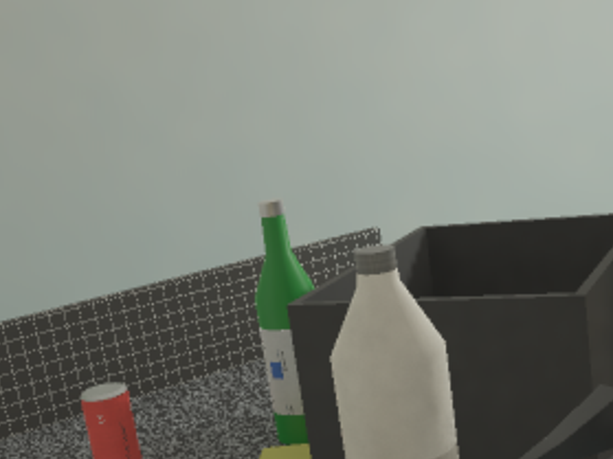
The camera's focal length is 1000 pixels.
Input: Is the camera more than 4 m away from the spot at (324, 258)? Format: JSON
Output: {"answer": false}
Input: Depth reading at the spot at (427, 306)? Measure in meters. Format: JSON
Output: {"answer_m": 0.95}
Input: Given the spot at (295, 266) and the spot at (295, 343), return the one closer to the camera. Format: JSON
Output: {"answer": "spot at (295, 343)"}
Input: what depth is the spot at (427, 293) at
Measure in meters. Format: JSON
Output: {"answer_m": 1.35}
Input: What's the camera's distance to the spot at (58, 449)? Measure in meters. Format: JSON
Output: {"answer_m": 1.35}
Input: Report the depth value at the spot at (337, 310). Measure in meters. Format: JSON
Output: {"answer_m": 0.99}
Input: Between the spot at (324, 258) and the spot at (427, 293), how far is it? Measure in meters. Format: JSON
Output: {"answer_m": 0.37}
